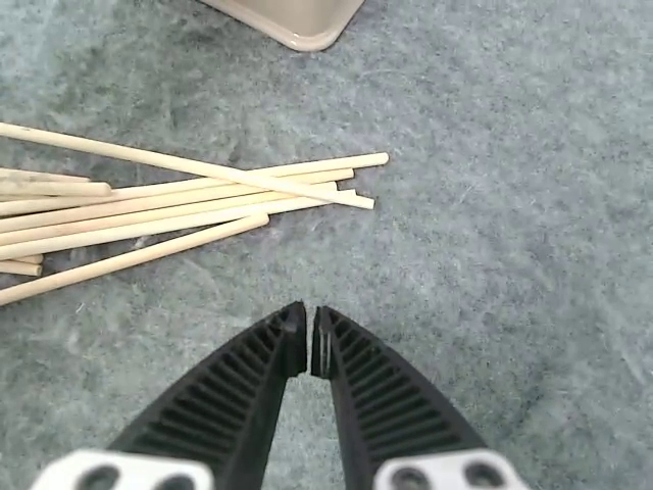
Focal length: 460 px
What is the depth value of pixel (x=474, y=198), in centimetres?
approx. 21.1 centimetres

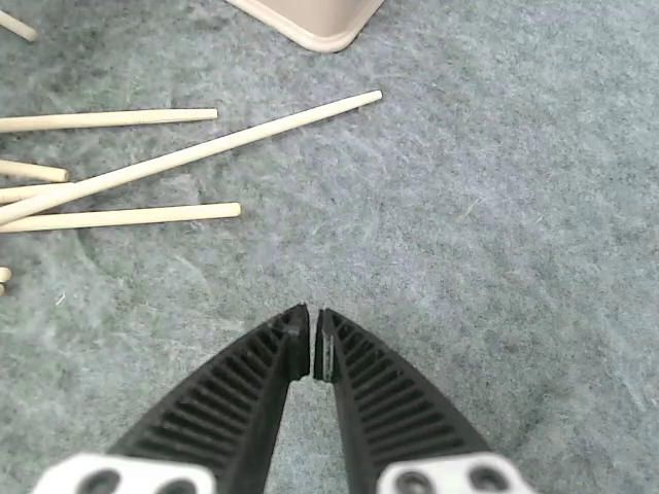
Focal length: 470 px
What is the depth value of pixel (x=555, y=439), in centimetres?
approx. 18.1 centimetres

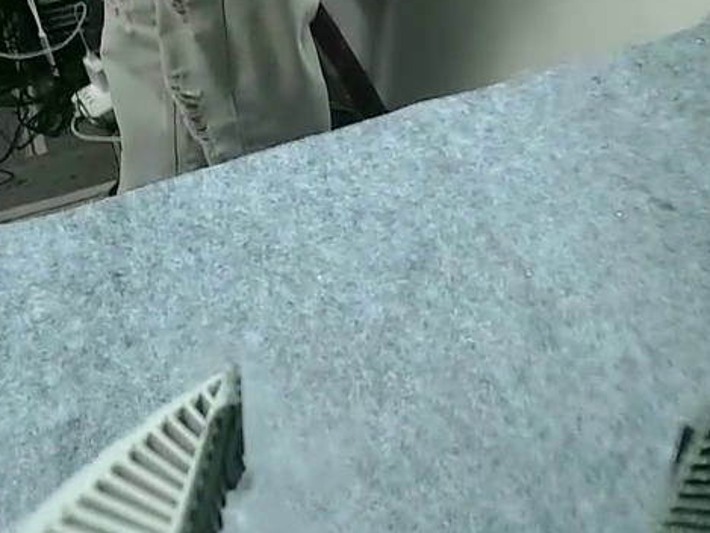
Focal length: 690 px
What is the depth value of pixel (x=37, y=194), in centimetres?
approx. 146.6 centimetres

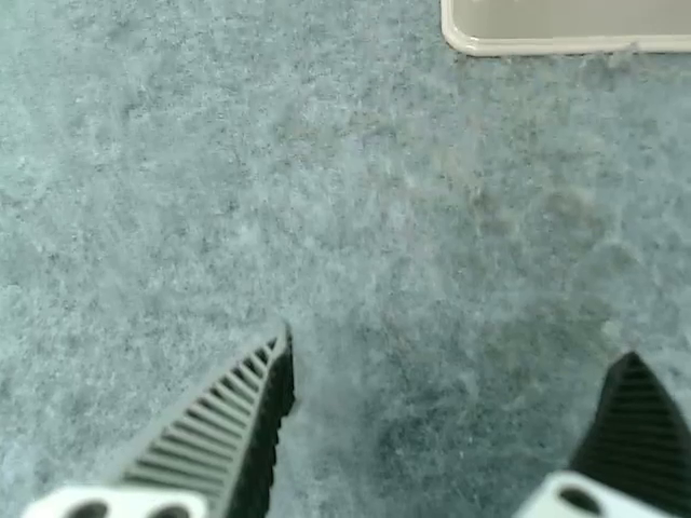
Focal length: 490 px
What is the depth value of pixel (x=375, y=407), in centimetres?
approx. 16.4 centimetres

